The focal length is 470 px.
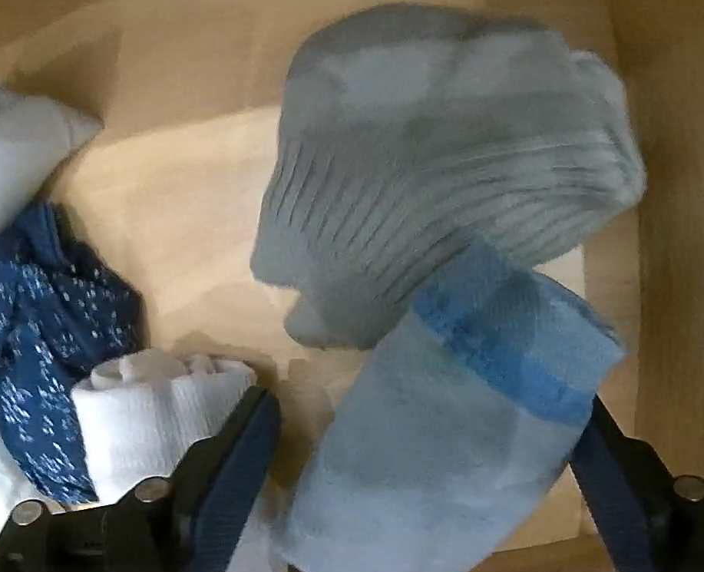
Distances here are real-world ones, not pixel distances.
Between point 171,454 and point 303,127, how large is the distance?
0.086 meters

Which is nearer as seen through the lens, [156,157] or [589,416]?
[589,416]

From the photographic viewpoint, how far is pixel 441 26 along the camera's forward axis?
10.5 centimetres

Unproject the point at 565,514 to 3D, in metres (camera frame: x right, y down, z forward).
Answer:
(0.068, 0.078, 0.133)

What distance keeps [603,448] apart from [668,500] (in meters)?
0.019

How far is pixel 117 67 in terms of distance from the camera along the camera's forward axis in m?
0.126

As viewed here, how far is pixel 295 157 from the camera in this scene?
0.366 ft

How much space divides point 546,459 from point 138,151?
5.35 inches

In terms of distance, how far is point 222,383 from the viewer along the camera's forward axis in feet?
0.390

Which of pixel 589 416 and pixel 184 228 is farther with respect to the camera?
pixel 184 228

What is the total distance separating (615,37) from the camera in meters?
0.107

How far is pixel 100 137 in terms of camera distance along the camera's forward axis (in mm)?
130

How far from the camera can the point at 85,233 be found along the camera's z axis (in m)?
0.136

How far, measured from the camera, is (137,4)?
0.122 metres

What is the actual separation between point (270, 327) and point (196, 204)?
0.041 meters

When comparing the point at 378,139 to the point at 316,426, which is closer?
the point at 378,139

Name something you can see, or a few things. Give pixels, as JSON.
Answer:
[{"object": "grey sock", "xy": [444, 154]}, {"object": "white roll", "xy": [153, 416]}, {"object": "light blue sock", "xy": [421, 507]}]

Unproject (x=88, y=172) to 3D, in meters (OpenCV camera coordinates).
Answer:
(-0.086, -0.035, 0.133)
